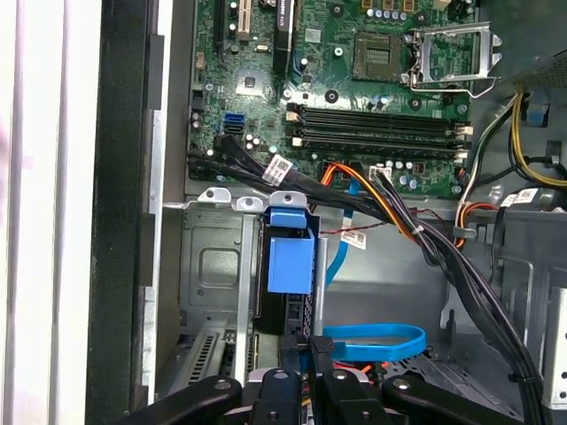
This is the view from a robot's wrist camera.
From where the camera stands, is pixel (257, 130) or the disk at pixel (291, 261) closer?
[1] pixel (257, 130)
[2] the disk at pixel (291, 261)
2
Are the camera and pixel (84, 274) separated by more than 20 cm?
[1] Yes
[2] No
1
